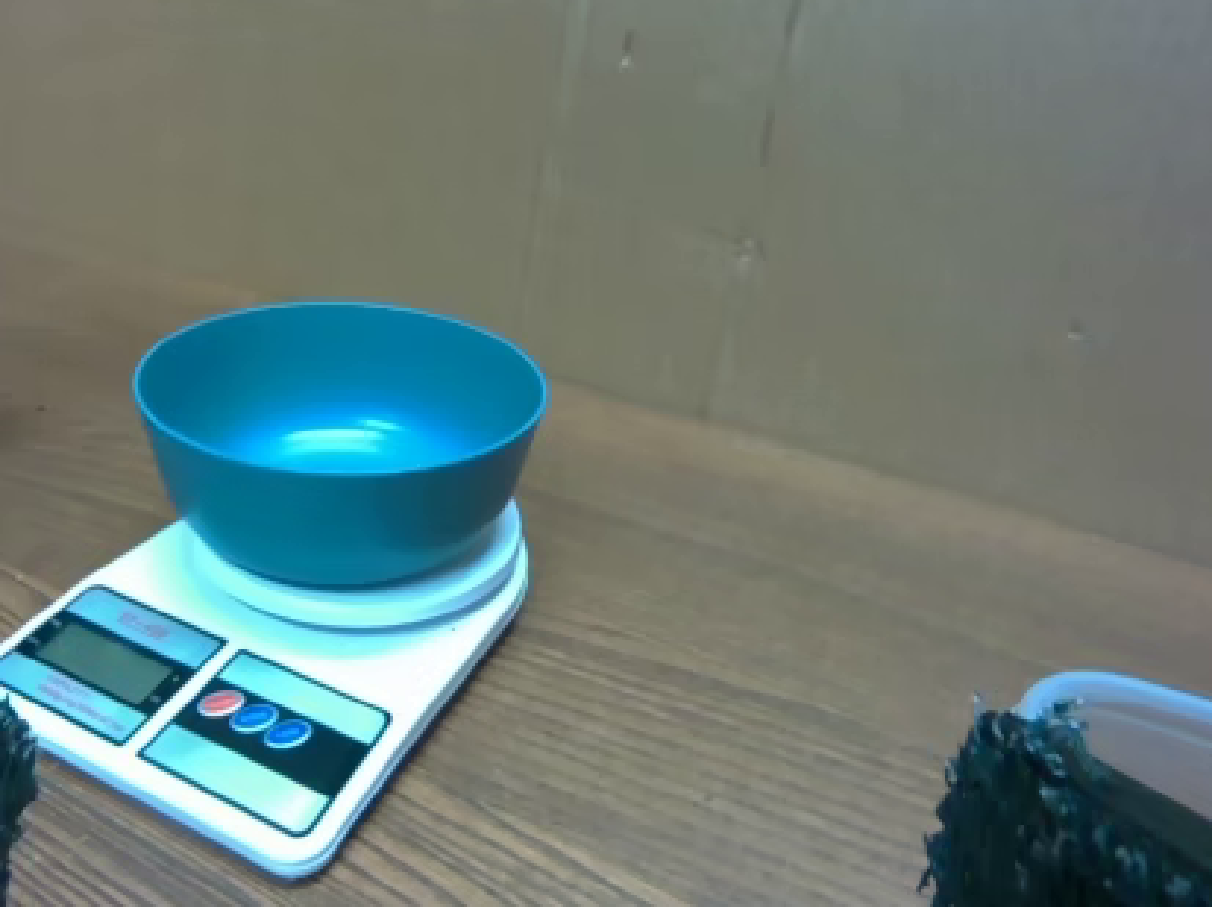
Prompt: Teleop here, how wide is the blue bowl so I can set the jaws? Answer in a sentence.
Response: To fit around the blue bowl, the fingers should spread 13.6 centimeters.

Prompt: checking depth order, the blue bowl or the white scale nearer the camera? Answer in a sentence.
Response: The blue bowl and the white scale differ in depth, and the closer of them is the white scale.

